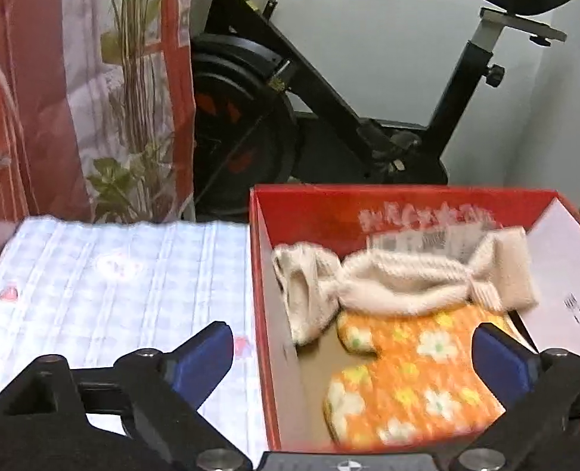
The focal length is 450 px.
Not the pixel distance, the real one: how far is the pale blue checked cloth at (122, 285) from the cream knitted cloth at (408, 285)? 11.4 in.
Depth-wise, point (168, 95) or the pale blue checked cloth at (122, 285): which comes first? The pale blue checked cloth at (122, 285).
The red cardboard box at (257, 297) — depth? 10.8 in.
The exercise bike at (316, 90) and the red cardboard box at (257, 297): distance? 32.9 in.
